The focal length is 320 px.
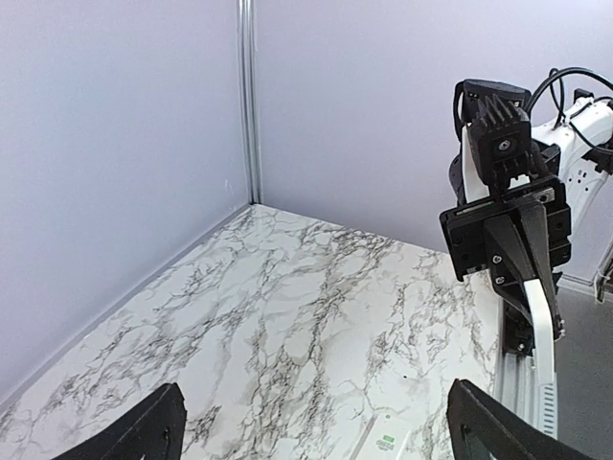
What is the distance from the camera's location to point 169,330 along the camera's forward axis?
0.544m

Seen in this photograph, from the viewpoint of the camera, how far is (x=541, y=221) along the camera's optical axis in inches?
6.79

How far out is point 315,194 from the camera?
2.958ft

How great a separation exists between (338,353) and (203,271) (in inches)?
13.92

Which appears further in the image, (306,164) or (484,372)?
(306,164)

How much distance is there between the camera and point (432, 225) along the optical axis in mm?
778

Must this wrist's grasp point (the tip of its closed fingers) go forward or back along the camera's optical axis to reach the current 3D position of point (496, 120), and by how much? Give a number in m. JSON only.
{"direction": "forward", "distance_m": 0.057}

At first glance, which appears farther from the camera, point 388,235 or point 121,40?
point 388,235

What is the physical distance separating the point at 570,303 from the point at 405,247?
43.6 centimetres

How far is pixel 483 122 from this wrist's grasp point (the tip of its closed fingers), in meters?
0.160

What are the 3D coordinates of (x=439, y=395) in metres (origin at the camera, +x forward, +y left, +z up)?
(0.435, -0.196, -0.245)

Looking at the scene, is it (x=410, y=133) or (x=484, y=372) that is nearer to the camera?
(x=484, y=372)

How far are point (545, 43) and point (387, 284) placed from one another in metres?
0.612

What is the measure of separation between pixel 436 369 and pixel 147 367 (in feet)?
1.585

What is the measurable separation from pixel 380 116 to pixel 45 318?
0.832 meters

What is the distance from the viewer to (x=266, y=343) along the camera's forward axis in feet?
1.741

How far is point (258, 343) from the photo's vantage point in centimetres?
53.1

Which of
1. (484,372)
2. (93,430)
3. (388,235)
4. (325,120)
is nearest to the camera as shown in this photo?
(93,430)

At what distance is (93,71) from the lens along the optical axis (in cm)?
43.8

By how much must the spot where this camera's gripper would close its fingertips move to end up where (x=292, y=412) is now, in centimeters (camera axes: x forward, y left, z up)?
(32.9, 3.0, -20.1)

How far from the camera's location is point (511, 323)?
1.740 feet

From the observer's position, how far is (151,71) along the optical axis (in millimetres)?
551

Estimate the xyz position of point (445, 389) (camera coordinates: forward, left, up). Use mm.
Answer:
(443, -211, -241)

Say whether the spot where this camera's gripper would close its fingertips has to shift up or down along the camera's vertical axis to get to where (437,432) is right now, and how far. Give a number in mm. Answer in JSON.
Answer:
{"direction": "down", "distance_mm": 227}

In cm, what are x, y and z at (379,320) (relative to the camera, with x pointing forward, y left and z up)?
(57.5, -12.4, -15.4)

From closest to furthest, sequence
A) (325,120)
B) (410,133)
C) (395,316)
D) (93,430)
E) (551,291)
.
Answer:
(551,291) → (93,430) → (395,316) → (410,133) → (325,120)

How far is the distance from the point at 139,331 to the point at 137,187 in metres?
0.294
